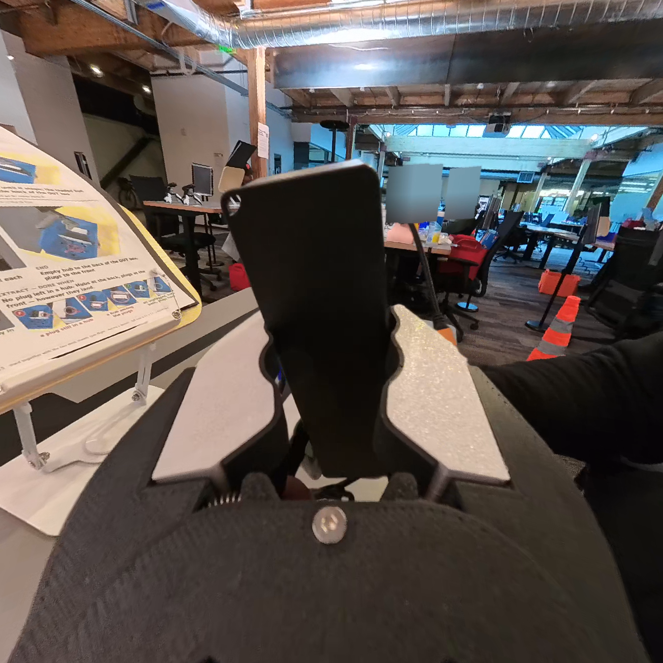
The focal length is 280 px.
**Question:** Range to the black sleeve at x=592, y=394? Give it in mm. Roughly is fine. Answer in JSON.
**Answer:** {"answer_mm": 329}

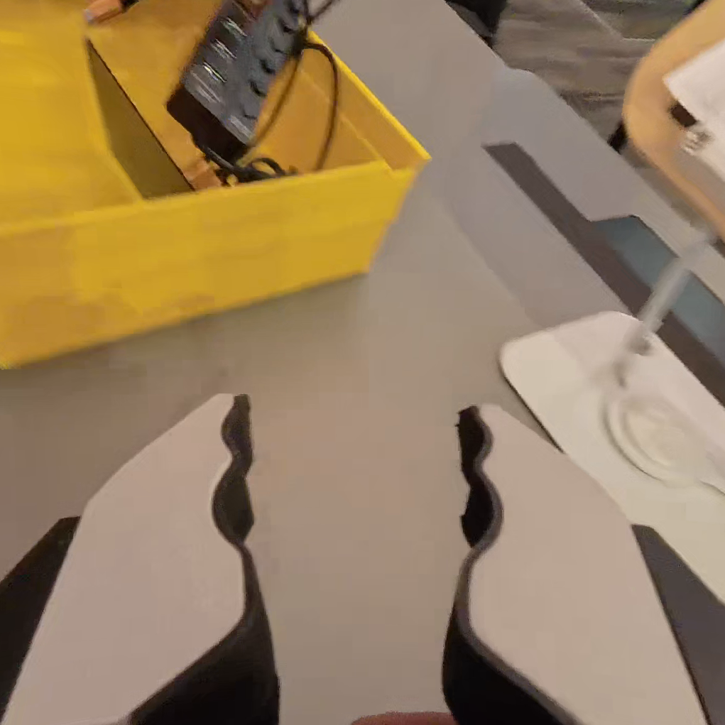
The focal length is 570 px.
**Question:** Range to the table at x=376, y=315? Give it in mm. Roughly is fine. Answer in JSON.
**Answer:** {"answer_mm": 441}

